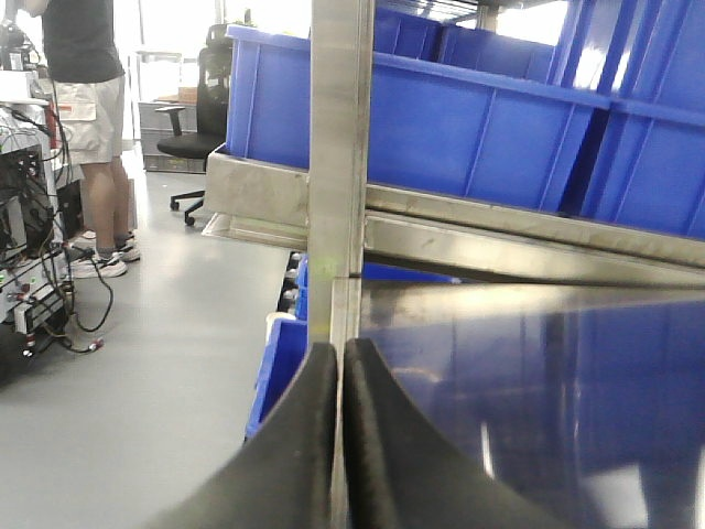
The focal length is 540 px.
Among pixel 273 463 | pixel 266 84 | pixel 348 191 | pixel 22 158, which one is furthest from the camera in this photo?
pixel 22 158

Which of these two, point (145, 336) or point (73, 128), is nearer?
point (145, 336)

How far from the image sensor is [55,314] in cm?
193.1

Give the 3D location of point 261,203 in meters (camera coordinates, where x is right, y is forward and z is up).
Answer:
(-0.099, 0.667, 0.049)

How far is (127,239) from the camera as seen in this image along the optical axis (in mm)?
2865

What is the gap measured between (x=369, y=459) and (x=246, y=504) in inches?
0.78

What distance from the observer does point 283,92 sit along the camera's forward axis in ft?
2.216

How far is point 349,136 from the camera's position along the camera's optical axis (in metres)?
0.588

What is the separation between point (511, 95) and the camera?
671 millimetres

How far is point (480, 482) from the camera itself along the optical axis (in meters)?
0.070

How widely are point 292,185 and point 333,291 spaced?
0.470 ft

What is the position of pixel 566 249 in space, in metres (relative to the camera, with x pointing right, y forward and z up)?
(0.271, 0.661, -0.007)

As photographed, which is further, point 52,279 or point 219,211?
point 52,279

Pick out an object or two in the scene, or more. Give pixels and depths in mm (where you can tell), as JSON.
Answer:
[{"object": "chair", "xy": [199, 132]}, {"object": "table", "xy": [463, 364]}, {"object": "person", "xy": [95, 121], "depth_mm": 2305}]

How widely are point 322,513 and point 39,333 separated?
2094 mm

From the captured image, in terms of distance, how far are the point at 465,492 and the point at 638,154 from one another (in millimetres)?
740

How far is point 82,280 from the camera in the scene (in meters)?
2.482

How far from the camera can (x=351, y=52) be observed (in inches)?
22.00
